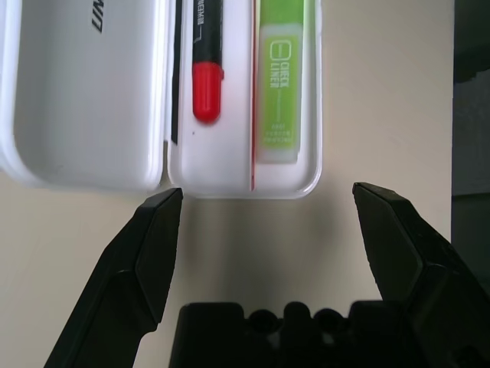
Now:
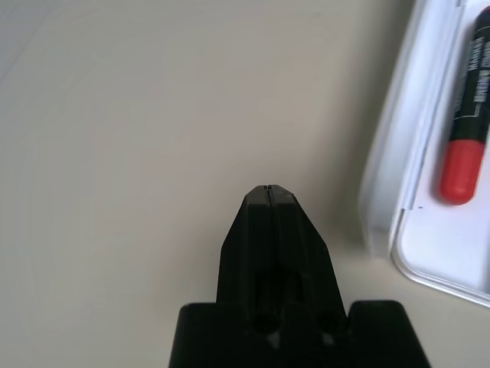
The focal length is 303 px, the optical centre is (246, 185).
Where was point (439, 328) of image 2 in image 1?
[225, 228]
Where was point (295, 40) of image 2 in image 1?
out of view
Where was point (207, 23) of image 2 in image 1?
out of view
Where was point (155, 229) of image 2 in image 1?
out of view
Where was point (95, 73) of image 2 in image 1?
out of view
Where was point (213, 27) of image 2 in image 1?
out of view
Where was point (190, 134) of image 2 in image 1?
out of view
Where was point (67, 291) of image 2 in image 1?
out of view
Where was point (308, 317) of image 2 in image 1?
on the gripper
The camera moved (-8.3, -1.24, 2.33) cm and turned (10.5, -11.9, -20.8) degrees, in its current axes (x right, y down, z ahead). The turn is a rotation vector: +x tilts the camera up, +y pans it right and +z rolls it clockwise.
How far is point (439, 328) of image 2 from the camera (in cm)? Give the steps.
Match in image 1: (225, 228)
Lens distortion: small
Without the rotation = (225, 228) rotated by (-10.5, 11.9, 20.8) degrees = (262, 287)
Disparity in x = 262 − 439 = -177 px
Pixels from centre = 262 − 246 = 16 px
Depth = (focal length × move right − pixels from centre × move ahead) ÷ disparity = (303 × (-8.3) − 16 × 2.33) ÷ (-177) = (-2514.9 − 37.28) ÷ (-177) = -2552.18 ÷ (-177) = 14.4 cm
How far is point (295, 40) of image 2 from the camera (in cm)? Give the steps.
Match in image 1: out of view, so can't triangulate
Estimated depth ≈ 22.5 cm
